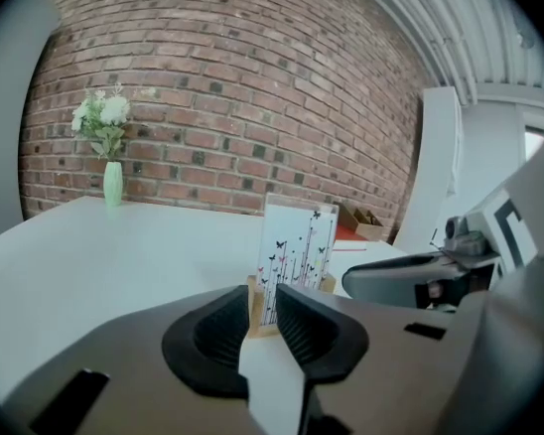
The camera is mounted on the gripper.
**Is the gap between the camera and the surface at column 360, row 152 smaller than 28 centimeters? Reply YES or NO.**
NO

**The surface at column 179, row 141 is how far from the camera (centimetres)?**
around 37.5 centimeters

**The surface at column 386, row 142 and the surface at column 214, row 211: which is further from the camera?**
the surface at column 386, row 142

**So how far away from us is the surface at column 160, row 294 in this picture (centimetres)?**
around 14.3 centimeters

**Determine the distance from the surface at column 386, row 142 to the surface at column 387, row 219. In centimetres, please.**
around 53.2 centimeters

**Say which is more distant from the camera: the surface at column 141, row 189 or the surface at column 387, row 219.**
the surface at column 387, row 219

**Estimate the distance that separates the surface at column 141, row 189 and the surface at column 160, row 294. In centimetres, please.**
around 40.3 centimeters

